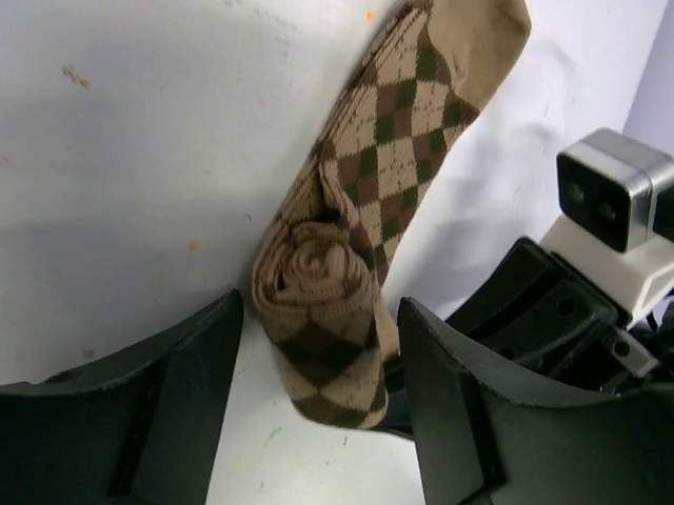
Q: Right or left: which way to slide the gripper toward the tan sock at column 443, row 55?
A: right
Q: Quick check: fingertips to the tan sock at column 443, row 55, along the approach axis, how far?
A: 9.7 centimetres
